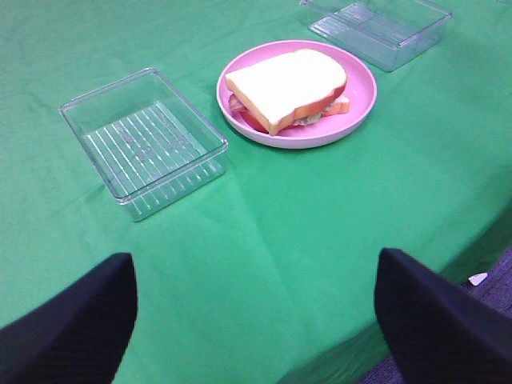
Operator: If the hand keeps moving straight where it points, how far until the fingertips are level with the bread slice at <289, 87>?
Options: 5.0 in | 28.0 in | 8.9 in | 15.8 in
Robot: 15.8 in
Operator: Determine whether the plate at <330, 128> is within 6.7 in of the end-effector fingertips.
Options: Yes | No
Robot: No
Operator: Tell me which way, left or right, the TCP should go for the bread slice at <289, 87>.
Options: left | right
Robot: right
